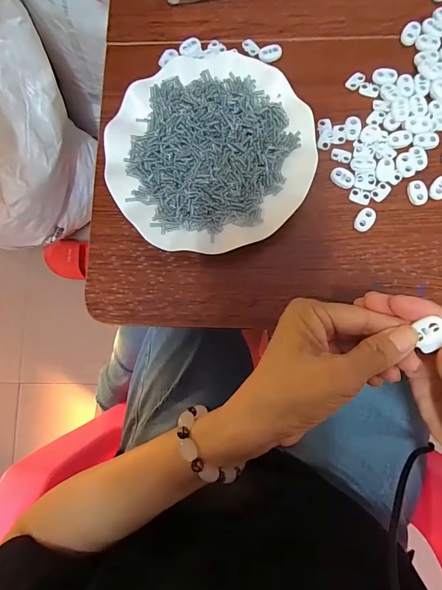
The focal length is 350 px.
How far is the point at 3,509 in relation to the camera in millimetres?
323

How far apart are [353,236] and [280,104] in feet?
0.450

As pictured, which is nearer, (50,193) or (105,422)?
(105,422)

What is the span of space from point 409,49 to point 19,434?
1.025 m

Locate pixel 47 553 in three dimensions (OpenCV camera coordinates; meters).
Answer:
(-0.123, 0.183, 0.245)

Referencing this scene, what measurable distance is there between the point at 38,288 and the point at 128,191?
0.675 metres

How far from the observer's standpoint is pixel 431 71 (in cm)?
32.5

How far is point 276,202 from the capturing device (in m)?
0.307

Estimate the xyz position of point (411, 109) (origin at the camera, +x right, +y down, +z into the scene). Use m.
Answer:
(0.176, -0.171, 0.319)

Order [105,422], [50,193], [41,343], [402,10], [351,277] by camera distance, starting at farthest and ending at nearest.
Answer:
[41,343], [50,193], [105,422], [402,10], [351,277]

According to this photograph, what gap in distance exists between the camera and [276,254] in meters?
0.313

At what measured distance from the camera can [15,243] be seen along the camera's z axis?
71.1 cm

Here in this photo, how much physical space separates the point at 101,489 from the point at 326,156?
338 mm

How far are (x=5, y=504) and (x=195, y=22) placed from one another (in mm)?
510

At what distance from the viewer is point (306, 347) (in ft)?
0.693

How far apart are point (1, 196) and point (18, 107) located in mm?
167

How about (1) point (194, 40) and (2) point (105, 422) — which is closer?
(1) point (194, 40)

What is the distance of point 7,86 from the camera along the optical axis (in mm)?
587

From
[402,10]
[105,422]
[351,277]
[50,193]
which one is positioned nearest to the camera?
[351,277]

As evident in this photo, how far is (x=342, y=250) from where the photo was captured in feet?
1.037

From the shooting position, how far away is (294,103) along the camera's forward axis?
0.313m

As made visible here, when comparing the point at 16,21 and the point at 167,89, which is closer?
the point at 167,89

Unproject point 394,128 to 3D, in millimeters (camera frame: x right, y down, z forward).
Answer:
(162, -155, 321)
